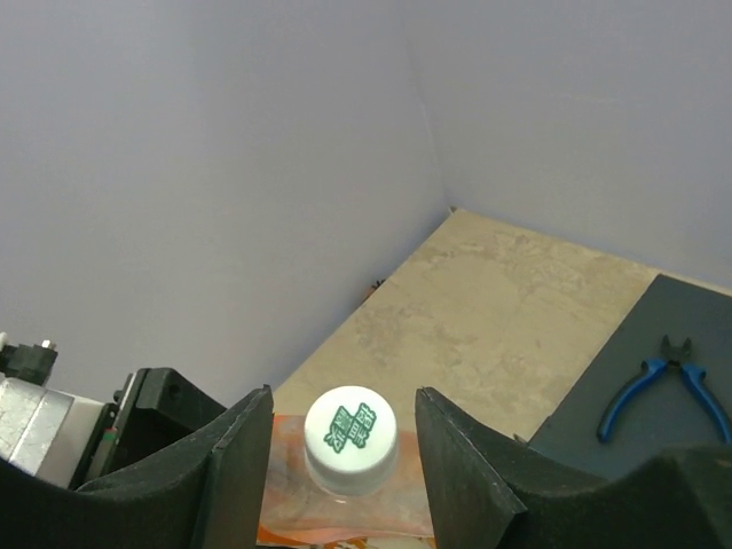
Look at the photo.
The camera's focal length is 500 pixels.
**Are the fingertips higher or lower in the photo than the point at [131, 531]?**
Higher

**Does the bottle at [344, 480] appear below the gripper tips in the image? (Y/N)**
Y

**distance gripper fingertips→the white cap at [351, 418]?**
About 1.3cm

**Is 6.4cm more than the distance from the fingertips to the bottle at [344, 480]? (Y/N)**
Y

